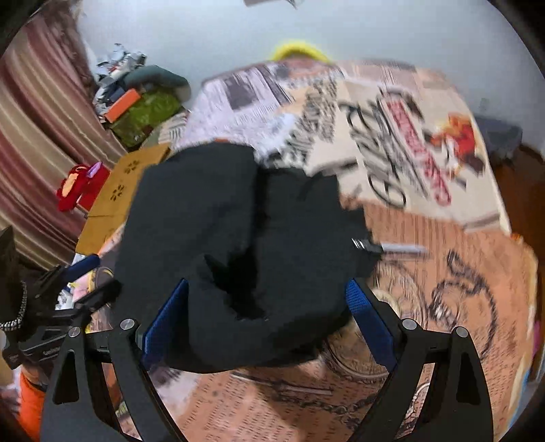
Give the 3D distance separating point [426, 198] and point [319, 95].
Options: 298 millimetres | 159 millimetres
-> 298 millimetres
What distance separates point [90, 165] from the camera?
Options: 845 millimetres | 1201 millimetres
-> 1201 millimetres
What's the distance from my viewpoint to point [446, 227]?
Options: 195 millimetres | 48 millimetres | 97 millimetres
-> 195 millimetres
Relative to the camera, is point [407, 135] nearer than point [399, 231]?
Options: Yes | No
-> No
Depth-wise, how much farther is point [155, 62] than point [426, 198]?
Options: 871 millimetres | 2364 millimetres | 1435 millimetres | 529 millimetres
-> 871 millimetres
